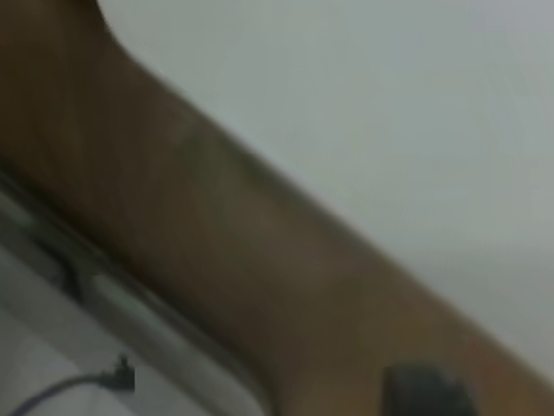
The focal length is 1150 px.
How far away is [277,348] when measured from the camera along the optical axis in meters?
1.352

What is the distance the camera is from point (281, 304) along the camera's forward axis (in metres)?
1.350

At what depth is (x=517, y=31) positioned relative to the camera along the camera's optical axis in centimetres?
43.1

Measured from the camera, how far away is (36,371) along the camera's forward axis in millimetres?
726

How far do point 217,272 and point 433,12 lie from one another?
949 mm

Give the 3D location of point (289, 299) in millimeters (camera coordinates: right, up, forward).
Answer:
(14, -105, 1349)

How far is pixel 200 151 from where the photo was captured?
1.369 m

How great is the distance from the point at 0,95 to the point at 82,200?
0.534 feet

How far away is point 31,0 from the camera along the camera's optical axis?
138.1 centimetres

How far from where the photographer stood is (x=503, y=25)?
1.414 feet

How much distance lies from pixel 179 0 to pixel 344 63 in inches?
2.64

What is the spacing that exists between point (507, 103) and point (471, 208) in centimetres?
4.1

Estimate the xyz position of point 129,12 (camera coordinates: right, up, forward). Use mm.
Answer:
(-56, 75, 434)

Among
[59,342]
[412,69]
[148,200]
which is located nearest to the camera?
[412,69]

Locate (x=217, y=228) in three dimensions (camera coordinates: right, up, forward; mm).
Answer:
(-70, -25, 1362)

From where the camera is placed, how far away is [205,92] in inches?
17.10

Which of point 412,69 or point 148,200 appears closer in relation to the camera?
point 412,69

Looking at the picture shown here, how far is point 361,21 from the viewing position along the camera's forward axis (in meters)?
0.433

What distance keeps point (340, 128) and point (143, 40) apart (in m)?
0.082

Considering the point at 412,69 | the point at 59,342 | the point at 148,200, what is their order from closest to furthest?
the point at 412,69, the point at 59,342, the point at 148,200

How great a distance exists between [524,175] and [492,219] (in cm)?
2.0

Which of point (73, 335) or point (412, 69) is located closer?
point (412, 69)

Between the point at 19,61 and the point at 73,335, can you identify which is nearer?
the point at 73,335
